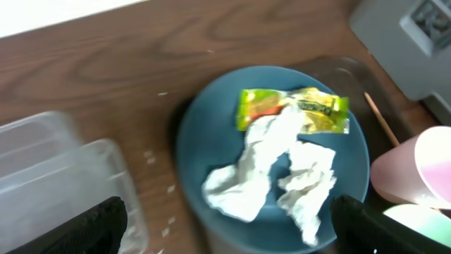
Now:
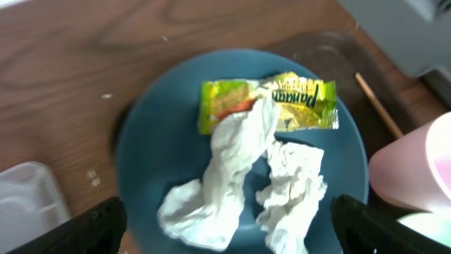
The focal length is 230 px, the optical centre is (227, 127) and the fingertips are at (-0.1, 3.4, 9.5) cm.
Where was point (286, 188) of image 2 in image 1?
[303, 177]
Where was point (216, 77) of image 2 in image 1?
[253, 87]
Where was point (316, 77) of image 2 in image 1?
[332, 92]
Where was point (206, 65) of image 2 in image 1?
[246, 77]
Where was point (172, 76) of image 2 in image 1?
[218, 84]
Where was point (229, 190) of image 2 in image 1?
[258, 175]
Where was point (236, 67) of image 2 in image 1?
[269, 80]
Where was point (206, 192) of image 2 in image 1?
[240, 175]
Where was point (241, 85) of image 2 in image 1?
[272, 94]
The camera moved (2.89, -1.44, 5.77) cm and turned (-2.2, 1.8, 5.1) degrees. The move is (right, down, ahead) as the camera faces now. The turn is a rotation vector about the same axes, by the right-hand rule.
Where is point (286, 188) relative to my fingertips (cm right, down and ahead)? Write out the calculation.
Same point in image 1: (303, 177)
Lens distortion: small
With the camera's turn undone = (303, 177) rotated by (2.2, -1.8, -5.1) degrees = (298, 161)
Parallax in y = 161 - 188 = -27 px
Pixels from centre = 161 - 127 = 34 px
Depth = (focal length * move down - pixels from centre * move ahead) / parallax = (230 * (-1.44) - 34 * 5.77) / (-27) = (-331.2 - 196.18) / (-27) = -527.38 / (-27) = 19.5 cm
Right of the camera = (x - centre x) * depth / focal length = (286 - 227) * 19.5 / 230 = 5.0 cm
Down from the camera = (y - centre y) * depth / focal length = (188 - 127) * 19.5 / 230 = 5.2 cm
From the fingertips = (right, down, depth) - fingertips = (5.0, 5.2, 19.5) - (-0.1, 3.4, 9.5) = (5.1, 1.8, 10.0) cm
Between the fingers? no
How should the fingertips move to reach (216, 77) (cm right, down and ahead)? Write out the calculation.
Same point in image 1: (253, 87)
Lens distortion: small
With the camera's turn undone = (253, 87) rotated by (2.2, -1.8, -5.1) degrees = (242, 76)
Parallax in x = 242 - 216 = 26 px
Pixels from centre = 242 - 227 = 15 px
Depth = (focal length * move right - pixels from centre * move ahead) / parallax = (230 * 2.89 - 15 * 5.77) / 26 = (664.7 - 86.55) / 26 = 578.15 / 26 = 22.2 cm
Right of the camera = (x - centre x) * depth / focal length = (216 - 227) * 22.2 / 230 = -1.1 cm
Down from the camera = (y - centre y) * depth / focal length = (77 - 127) * 22.2 / 230 = -4.8 cm
From the fingertips = (right, down, depth) - fingertips = (-1.1, -4.8, 22.2) - (-0.1, 3.4, 9.5) = (-1.0, -8.2, 12.7) cm
Between the fingers? no
